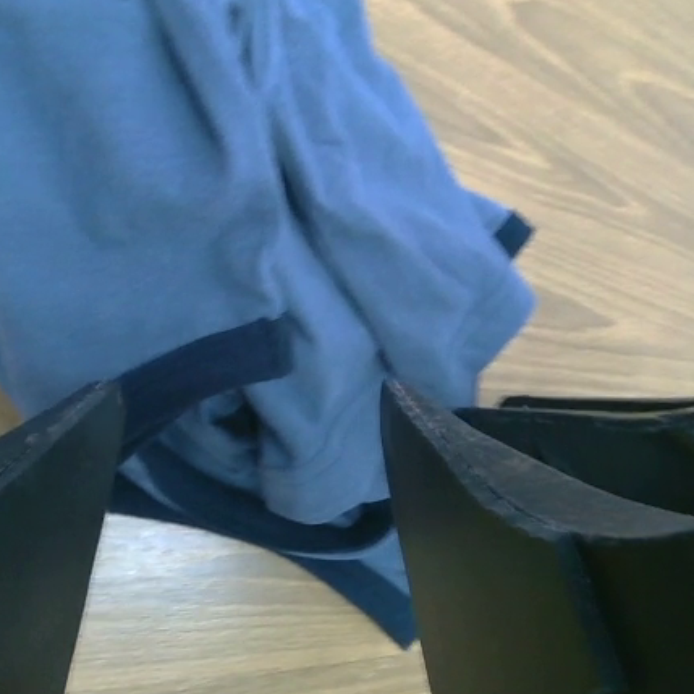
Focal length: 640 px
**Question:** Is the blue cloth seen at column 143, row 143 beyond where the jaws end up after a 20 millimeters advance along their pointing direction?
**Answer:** yes

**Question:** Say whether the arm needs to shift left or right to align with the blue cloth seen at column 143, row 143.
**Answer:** left

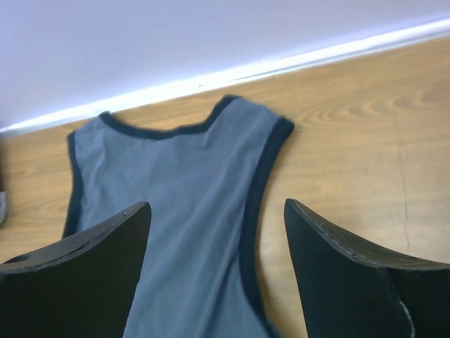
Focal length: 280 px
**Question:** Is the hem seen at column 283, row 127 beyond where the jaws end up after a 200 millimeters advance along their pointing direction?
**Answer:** no

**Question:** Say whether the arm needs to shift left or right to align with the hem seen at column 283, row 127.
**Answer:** right

